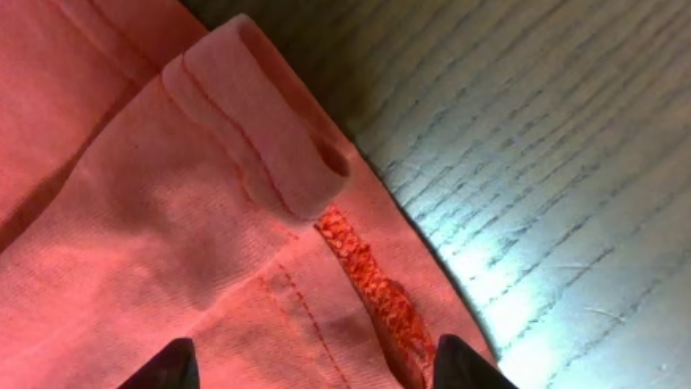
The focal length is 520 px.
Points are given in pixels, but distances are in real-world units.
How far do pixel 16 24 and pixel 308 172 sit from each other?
66 mm

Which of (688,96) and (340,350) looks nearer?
(688,96)

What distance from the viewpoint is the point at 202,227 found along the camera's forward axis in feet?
0.365

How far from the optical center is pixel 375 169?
0.374 ft

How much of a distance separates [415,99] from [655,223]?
2.49 inches

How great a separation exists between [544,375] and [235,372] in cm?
8.1

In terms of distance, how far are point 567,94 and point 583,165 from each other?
17 millimetres

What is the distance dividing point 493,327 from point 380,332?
0.029 meters

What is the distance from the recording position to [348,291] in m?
0.125

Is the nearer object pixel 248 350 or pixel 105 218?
pixel 105 218

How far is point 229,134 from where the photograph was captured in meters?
0.103

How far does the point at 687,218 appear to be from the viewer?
0.396ft

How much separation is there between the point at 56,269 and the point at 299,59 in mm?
74

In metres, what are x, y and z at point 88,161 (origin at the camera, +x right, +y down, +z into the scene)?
(-0.056, -0.007, 0.108)

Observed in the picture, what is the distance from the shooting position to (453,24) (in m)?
0.102

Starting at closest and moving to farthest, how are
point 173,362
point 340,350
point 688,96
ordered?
point 173,362
point 688,96
point 340,350

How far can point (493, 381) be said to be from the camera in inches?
3.00

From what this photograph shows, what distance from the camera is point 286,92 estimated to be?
0.104m

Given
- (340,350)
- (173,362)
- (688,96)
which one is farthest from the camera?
(340,350)

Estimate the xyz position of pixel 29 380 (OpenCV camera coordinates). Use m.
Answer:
(-0.083, 0.049, 0.130)

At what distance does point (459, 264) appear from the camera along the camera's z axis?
0.124 metres

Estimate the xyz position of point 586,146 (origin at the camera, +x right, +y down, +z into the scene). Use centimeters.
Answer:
(5.1, -1.0, 11.3)
